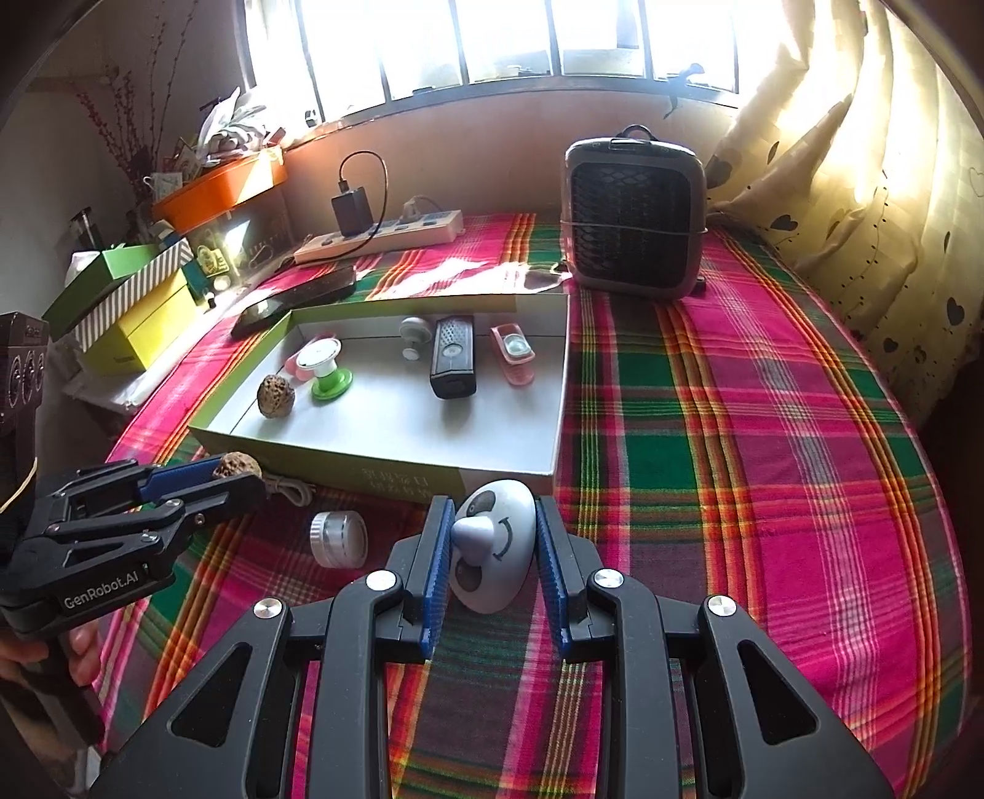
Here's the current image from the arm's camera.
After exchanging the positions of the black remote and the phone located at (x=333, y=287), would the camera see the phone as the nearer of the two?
yes
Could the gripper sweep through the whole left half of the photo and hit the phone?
yes
